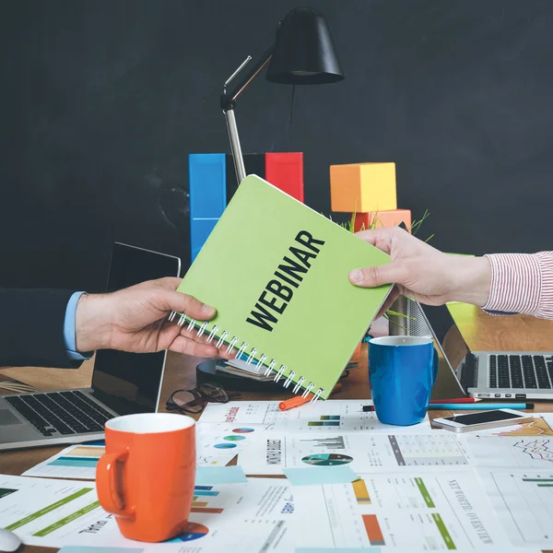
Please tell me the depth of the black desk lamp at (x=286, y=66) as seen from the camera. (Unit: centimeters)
197.2 cm
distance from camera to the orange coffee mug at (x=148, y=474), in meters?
1.063 m
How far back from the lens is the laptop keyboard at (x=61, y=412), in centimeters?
146.8 cm
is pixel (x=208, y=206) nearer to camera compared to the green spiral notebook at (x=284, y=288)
No
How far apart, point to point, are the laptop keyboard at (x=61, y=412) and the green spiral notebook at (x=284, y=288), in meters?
0.377 m
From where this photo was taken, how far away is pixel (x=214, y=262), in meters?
1.294 m
